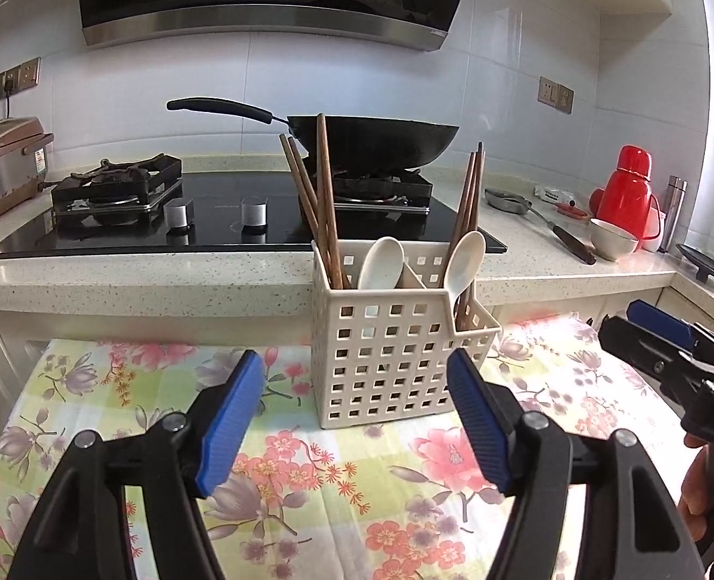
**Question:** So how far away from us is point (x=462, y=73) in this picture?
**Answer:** Maybe 0.775 m.

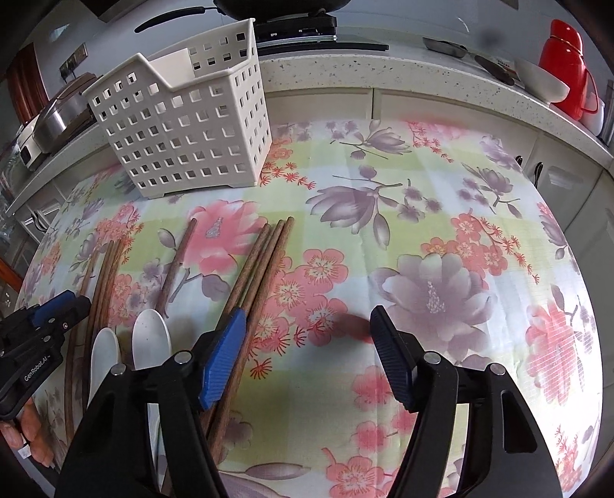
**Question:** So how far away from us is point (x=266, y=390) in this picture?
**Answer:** Maybe 0.109 m.

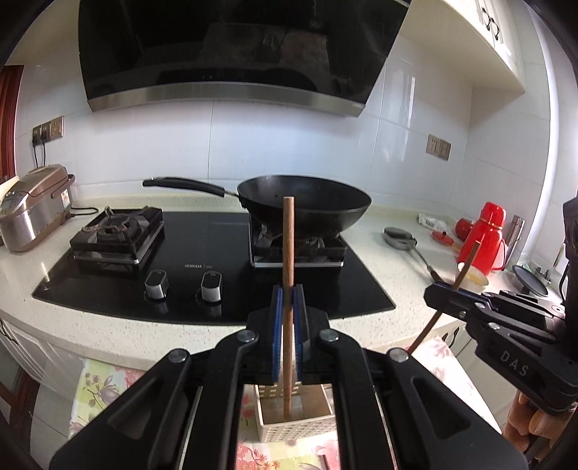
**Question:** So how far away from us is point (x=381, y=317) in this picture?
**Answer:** Maybe 0.374 m.

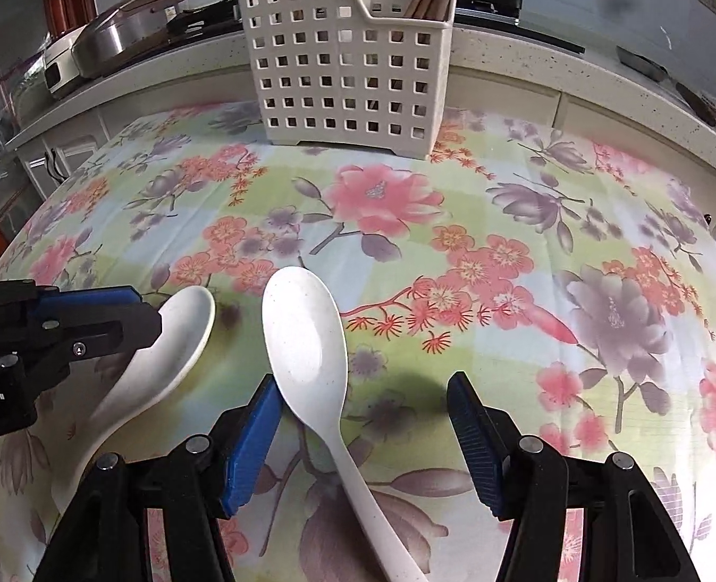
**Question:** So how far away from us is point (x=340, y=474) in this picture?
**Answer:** Maybe 0.107 m.

